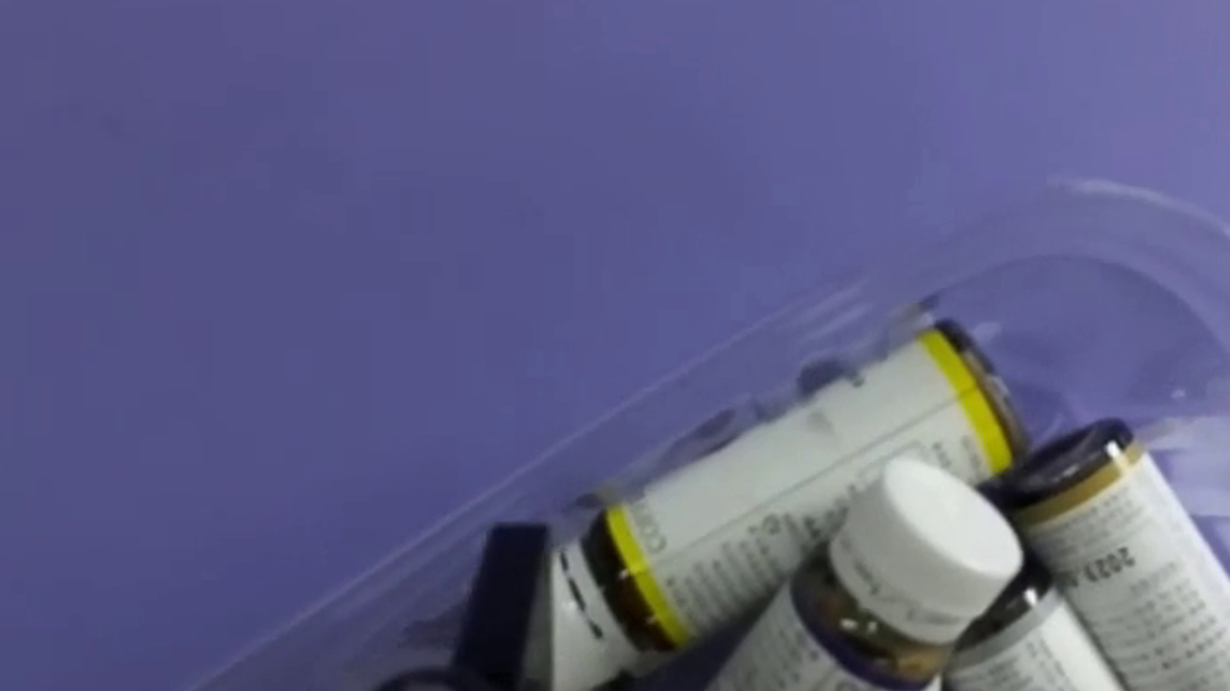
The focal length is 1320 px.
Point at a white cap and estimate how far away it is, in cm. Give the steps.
Location: (926, 544)
Edges: (861, 493), (984, 611)
Apparent size = sqrt((984 - 861)^2 + (611 - 493)^2) = 170 px
Real size: about 2.2 cm
Depth = focal length * real size / apparent size = 1320 * 2.2 / 170 = 17.1 cm
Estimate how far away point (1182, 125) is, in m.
0.234
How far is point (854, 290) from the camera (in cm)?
23.7
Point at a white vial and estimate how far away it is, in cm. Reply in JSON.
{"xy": [847, 648], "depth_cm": 17.9}
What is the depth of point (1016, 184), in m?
0.235
